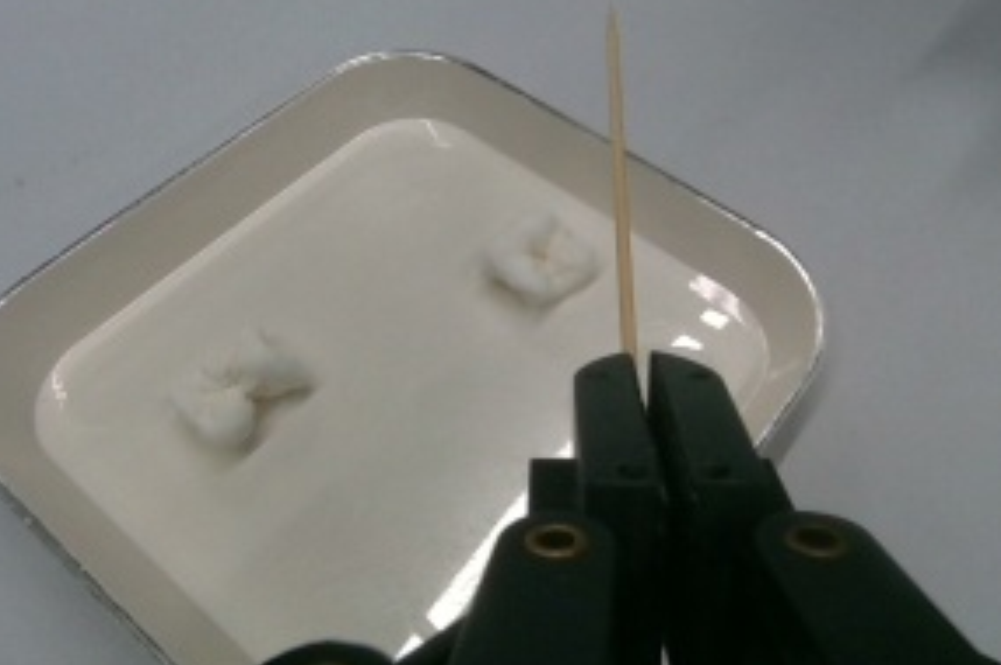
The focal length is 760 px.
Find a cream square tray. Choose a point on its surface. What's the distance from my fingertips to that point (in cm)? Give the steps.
Where the fingertips would meet: pixel (628, 425), depth ≈ 11.4 cm
Cream square tray: pixel (299, 540), depth ≈ 15.8 cm
Forward = object depth - fingertip depth = 15.8 - 11.4 = 4.4 cm
Right of the fingertips ≈ -6.5 cm
Down from the fingertips ≈ 2.7 cm
Distance = √(forward² + right² + down²) = √(4.4² + (-6.5)² + 2.7²) = 8.3 cm
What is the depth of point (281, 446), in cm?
16.9
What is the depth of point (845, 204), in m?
0.21
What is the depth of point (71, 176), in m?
0.21
